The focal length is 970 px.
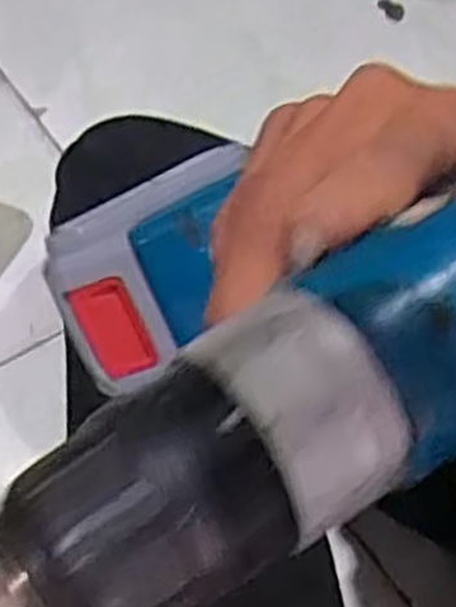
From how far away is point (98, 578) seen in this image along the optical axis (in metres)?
0.17

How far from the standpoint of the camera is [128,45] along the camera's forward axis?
2.675 feet

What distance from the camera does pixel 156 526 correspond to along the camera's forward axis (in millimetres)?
171

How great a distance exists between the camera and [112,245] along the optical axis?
342 millimetres

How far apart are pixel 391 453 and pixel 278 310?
0.04 meters

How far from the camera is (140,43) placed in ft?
2.68

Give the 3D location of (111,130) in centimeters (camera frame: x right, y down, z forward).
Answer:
(-7.4, -10.9, 61.7)

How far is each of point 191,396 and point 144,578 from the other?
0.03 meters

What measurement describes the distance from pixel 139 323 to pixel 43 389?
29.4 cm

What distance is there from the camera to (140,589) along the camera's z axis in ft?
0.56

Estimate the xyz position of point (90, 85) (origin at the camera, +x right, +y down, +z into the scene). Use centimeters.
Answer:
(-11.1, -17.4, 78.6)

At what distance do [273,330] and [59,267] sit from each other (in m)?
0.17

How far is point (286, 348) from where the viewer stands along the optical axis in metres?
0.18

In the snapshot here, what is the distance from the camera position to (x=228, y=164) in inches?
14.21

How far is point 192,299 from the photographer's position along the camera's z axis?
1.123ft

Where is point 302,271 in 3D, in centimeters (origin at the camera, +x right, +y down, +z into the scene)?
(1.5, -0.6, 19.9)
